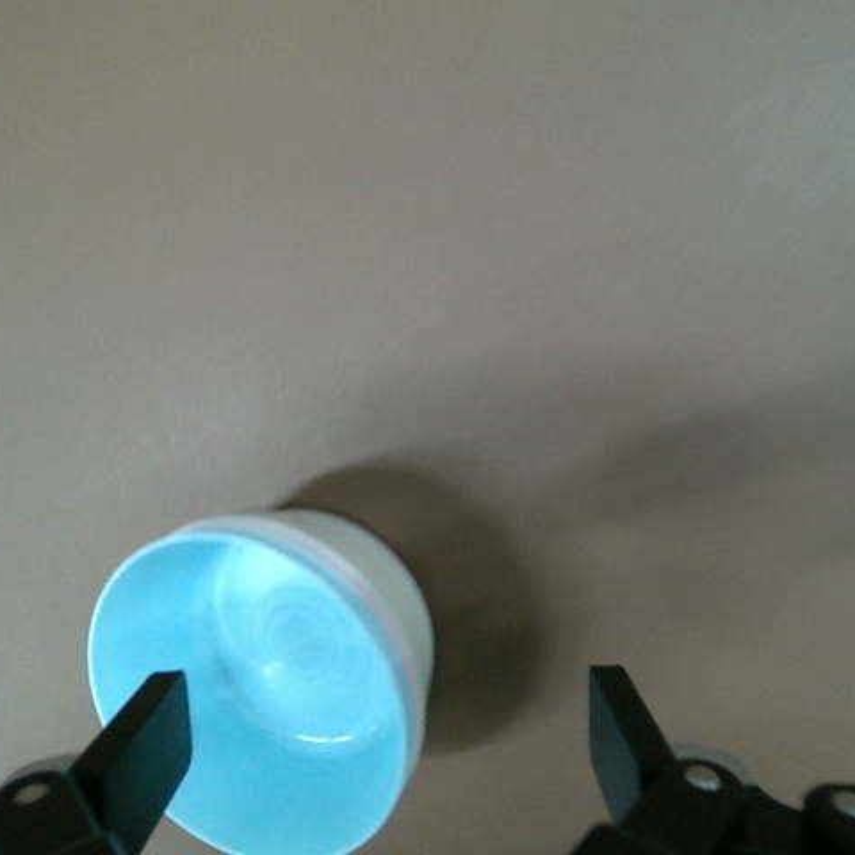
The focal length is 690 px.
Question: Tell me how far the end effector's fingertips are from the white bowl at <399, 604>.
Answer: ~0.066 metres

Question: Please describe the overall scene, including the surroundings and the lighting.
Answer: A plain, greyish-beige surface fills most of the view, and a white container with a pale blue interior sits toward the lower left. Black gripper fingers enter from the bottom corners, with one overlapping the container. Light casts a dark shadow to the right of the container, and fainter shadows extend toward the right edge.

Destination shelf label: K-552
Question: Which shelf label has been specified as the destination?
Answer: K-552

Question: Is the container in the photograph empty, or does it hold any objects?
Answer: The container appears to be empty.

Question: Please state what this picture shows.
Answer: The picture shows a cup-like container with a light blue interior and a white exterior on a plain greyish surface, with two black gripper fingers at the lower edge.

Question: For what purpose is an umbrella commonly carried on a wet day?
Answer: An umbrella is commonly carried to keep a person dry in the rain.

